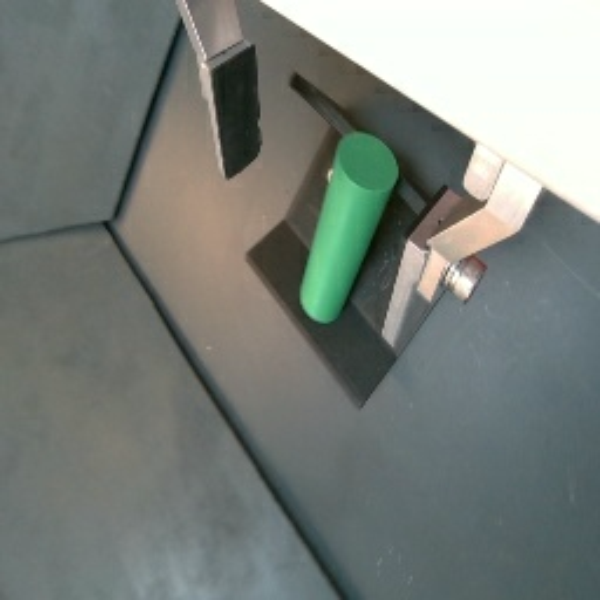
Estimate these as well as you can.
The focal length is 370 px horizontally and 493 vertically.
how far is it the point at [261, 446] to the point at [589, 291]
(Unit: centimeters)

25.8 cm.

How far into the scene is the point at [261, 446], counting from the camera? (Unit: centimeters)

33.5 cm.

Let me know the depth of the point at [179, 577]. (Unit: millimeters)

298 mm.

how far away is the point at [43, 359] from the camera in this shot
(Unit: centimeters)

35.4 cm.

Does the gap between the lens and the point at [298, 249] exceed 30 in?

No.

